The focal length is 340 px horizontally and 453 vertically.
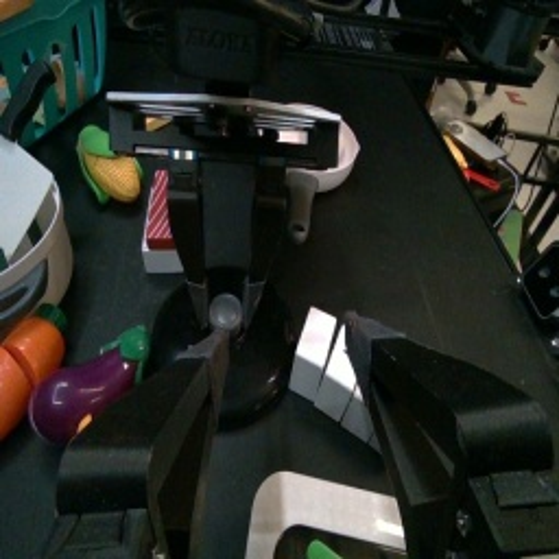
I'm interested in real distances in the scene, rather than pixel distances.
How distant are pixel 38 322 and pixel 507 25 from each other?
73.4cm

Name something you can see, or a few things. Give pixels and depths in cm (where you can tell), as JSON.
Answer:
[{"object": "knob", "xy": [223, 313]}, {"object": "carrot", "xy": [25, 361], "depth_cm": 22.6}]

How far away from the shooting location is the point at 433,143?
0.502 m

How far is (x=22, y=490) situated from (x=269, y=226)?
20.1 centimetres

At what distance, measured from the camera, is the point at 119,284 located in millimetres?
307

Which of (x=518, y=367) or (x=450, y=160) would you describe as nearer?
(x=518, y=367)

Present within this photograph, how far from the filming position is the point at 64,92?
40.7 centimetres

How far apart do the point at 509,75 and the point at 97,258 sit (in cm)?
70.4

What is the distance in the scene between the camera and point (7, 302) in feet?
0.755

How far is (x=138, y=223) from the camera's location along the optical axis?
1.146 feet

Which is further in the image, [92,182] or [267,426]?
[92,182]

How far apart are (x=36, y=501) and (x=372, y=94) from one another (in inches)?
22.24

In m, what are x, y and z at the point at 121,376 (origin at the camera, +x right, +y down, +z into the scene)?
(-0.109, 0.048, 0.232)

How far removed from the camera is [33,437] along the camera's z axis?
0.232 metres

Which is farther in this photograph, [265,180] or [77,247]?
[77,247]

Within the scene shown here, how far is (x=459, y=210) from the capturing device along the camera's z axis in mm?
421

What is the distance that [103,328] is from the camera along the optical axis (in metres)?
0.283

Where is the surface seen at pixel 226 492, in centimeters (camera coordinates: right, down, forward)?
(-3.6, 10.5, 22.6)
